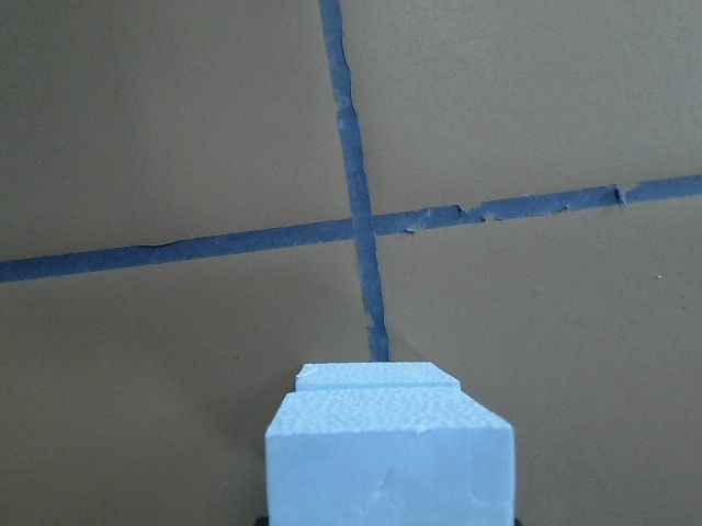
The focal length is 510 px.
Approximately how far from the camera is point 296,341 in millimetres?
236

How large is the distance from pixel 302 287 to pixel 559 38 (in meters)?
0.17

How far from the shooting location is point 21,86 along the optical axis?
0.24 meters

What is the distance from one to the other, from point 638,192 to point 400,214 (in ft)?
0.38

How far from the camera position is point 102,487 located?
0.23 meters

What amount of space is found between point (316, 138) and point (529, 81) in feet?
0.35

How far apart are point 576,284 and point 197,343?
0.590 ft

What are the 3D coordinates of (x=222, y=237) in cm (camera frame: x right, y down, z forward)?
(-6.0, -1.3, 23.7)

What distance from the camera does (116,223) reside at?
23.6 centimetres

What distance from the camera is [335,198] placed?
0.790 feet

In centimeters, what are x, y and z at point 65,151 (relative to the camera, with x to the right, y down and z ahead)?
(-13.3, -5.3, 23.7)

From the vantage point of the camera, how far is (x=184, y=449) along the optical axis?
0.23 metres

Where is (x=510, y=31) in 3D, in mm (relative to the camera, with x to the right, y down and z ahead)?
(77, -115, 248)

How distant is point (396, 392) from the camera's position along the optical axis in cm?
17.4

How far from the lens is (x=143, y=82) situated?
240mm

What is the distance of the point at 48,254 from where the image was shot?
9.20 inches

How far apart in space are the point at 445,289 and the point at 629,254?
90 mm

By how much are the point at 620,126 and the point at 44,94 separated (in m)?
0.28
